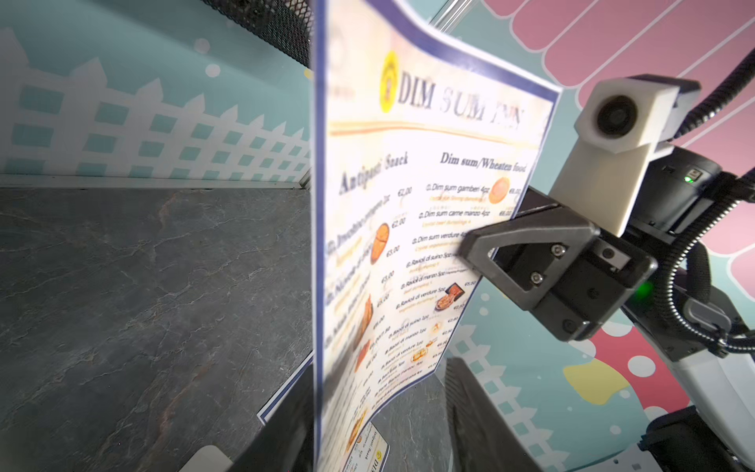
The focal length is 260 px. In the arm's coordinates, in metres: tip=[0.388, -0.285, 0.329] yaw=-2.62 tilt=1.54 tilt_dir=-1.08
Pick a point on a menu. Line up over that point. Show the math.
Menu: pixel (409, 246)
Where the gripper would land: (348, 400)
Error right in the picture: about -0.007 m, ignoring height (the point only appears right of the landing spot because of the viewpoint)
Error up in the picture: about 0.046 m
Picture right, in the arm's axes = (cos(yaw), sin(yaw)) = (cos(-2.62), sin(-2.62)) = (-0.867, -0.498)
Picture up, in the arm's axes = (-sin(yaw), cos(yaw)) = (0.498, -0.867)
Move = error right * picture right + error up * picture up = -0.007 * (-0.867, -0.498) + 0.046 * (0.498, -0.867) = (0.029, -0.036) m
New position = tip + move = (0.388, -0.285) + (0.029, -0.036) = (0.417, -0.321) m
Length of the move = sqrt(0.029^2 + (-0.036)^2) = 0.046 m
Lined up before moving (within 0.02 m)? 0.046 >= 0.02, so no
